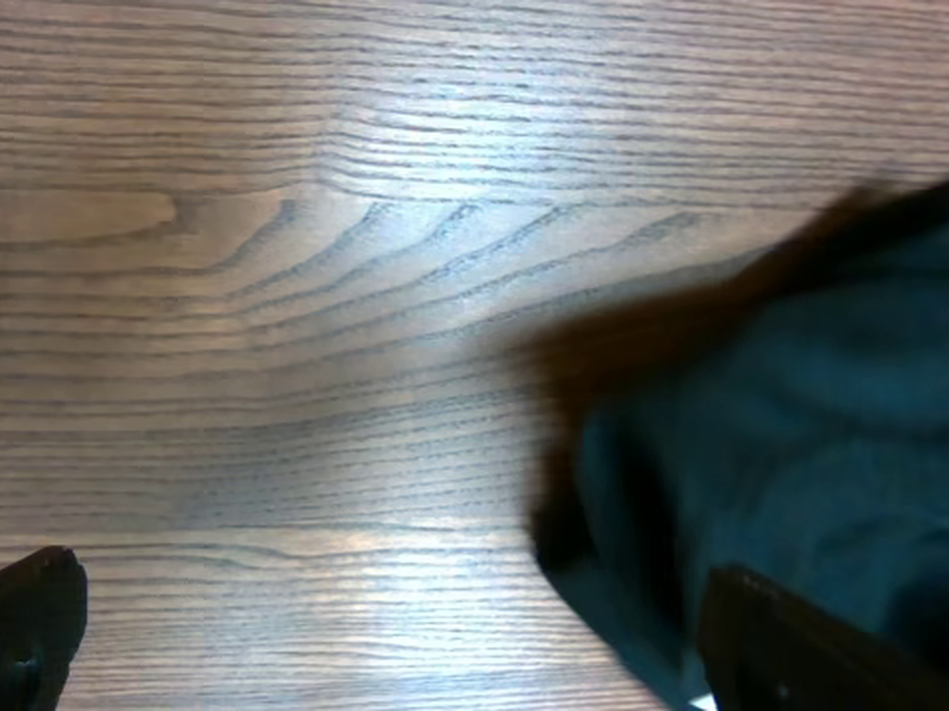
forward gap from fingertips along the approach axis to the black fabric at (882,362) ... 0.139 m
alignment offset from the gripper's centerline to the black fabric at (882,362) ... right: 0.180 m and down: 0.032 m
